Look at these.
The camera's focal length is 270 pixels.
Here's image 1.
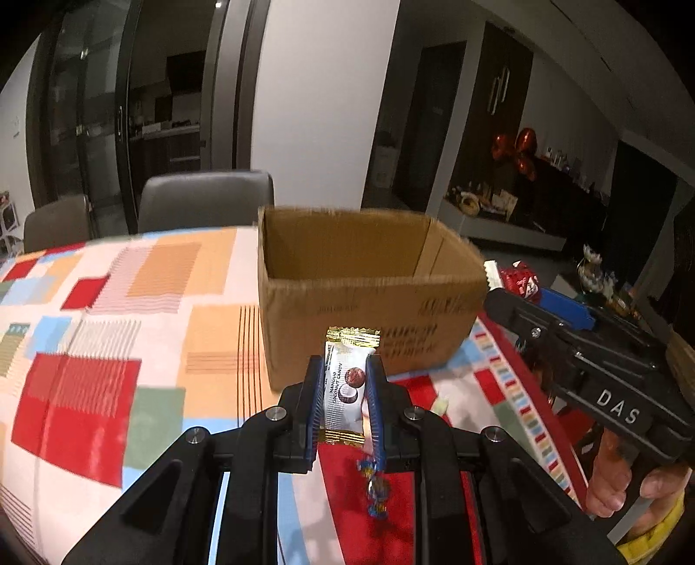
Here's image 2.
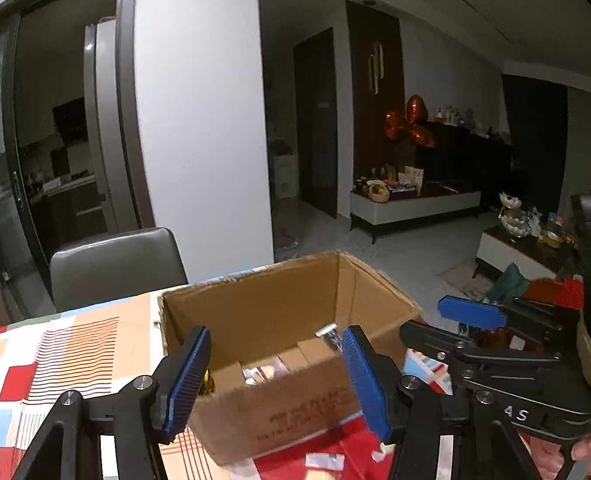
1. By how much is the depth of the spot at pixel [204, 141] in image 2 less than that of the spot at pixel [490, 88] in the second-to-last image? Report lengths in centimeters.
42.3
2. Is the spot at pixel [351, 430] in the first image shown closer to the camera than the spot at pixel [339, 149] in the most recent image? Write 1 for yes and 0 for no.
1
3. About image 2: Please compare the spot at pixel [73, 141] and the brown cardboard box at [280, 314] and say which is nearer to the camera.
brown cardboard box at [280, 314]
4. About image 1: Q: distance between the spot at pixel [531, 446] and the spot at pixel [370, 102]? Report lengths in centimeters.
137.7
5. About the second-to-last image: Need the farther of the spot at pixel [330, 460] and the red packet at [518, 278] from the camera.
spot at pixel [330, 460]
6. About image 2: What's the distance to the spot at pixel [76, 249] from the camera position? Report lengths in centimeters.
50.4
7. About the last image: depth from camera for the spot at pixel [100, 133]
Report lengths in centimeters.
106.8
